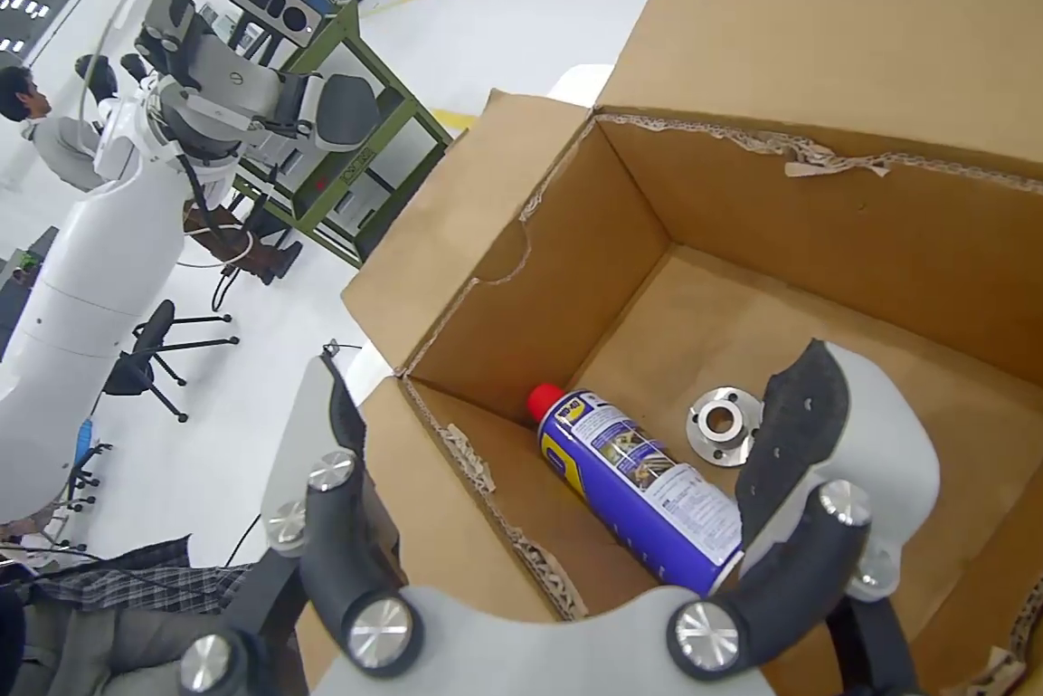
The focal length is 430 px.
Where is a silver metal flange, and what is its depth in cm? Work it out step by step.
Location: (718, 424)
Edges: (707, 463), (734, 388)
Span in pixels = √((734 - 707)² + (463 - 388)²) = 80 px
Actual span ≈ 5.8 cm
Distance from the camera = focal length × actual span / span in pixels = 430 × 5.8 / 80 = 31.2 cm
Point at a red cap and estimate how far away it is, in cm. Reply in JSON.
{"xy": [545, 400], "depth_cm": 34.6}
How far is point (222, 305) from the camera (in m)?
2.936
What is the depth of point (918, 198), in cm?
17.2
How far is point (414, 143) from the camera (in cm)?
185.0
